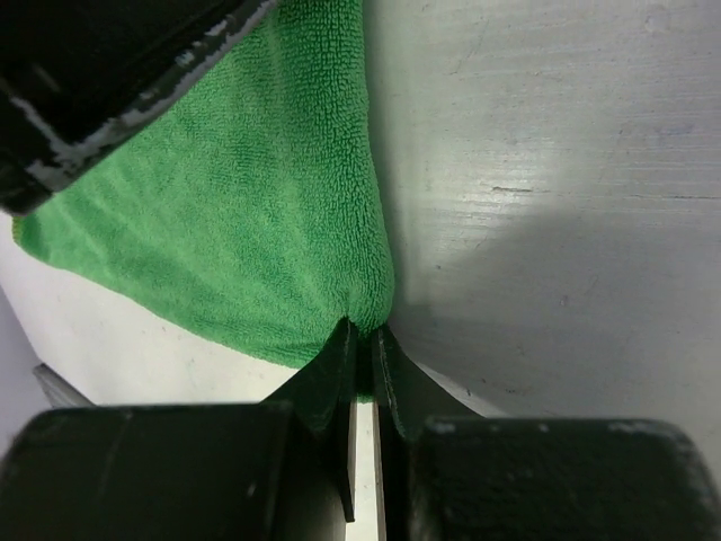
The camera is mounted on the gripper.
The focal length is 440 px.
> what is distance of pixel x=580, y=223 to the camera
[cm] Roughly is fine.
10
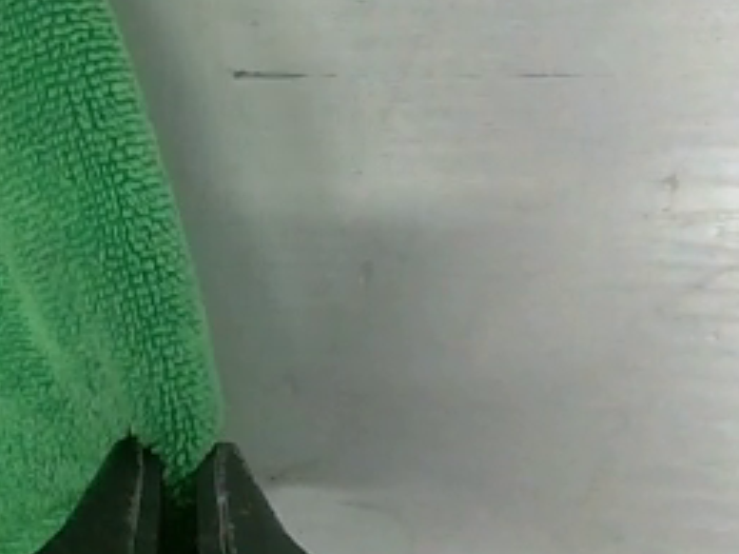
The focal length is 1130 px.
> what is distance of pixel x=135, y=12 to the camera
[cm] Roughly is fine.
15
